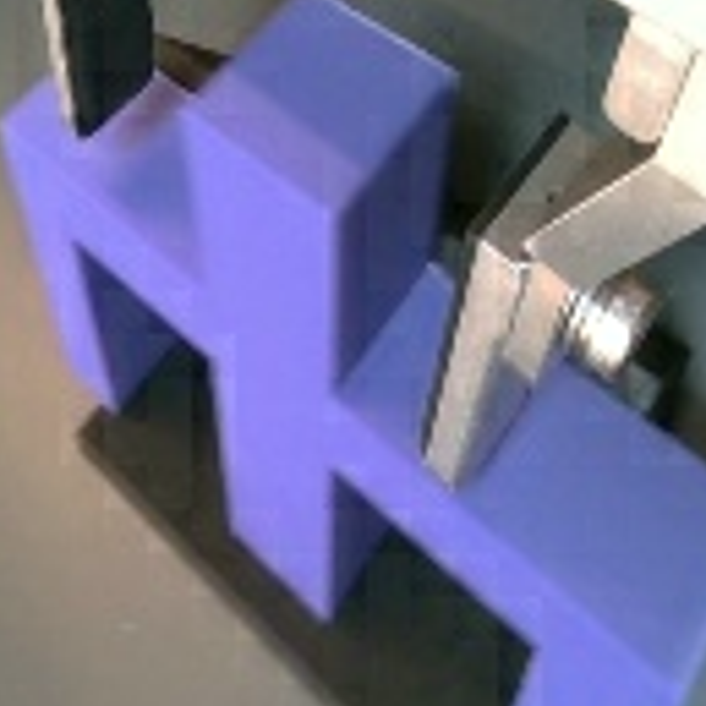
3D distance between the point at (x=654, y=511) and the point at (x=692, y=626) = 1.5 cm.
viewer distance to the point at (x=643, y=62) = 10.0 cm.
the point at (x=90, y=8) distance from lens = 15.1 cm.
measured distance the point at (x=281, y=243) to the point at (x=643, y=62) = 5.5 cm.
